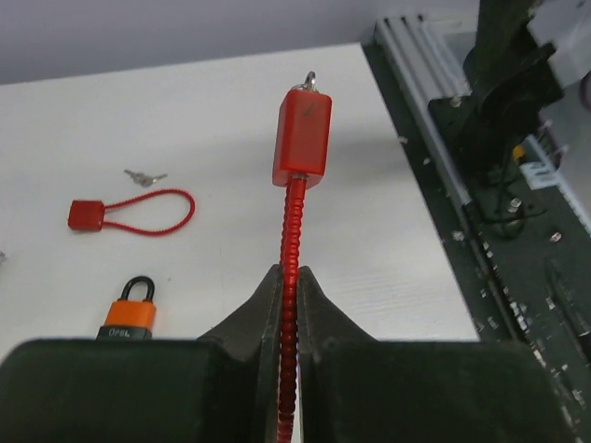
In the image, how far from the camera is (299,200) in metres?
0.130

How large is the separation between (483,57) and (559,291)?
0.244m

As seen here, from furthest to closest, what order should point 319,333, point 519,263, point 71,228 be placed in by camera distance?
1. point 71,228
2. point 519,263
3. point 319,333

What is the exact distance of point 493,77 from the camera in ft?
1.107

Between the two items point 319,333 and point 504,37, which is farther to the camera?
point 504,37

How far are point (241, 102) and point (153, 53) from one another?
0.710 ft

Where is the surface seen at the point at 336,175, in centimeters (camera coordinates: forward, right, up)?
(44.4, 5.1, 5.6)

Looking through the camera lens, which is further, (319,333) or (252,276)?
(252,276)

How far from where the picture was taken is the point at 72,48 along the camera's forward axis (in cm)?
58.2

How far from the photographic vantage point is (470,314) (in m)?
0.367

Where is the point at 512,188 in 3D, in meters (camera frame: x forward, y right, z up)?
(0.416, 0.252, 0.038)

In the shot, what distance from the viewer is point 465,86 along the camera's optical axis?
52.0 cm

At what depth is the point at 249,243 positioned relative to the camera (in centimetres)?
39.8

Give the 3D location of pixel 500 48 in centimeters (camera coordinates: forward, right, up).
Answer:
(33.4, 19.0, 16.0)

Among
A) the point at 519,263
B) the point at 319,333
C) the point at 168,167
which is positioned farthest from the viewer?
the point at 168,167

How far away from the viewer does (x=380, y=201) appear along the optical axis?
423 mm

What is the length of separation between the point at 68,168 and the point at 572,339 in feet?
1.952

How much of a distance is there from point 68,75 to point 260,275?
1.714 ft

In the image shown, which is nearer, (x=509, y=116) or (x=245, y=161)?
(x=509, y=116)

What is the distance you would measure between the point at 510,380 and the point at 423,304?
1.147 ft

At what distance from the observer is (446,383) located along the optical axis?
1.23 inches

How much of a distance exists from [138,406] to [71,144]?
0.552 m

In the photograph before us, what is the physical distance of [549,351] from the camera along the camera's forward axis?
12.95 inches
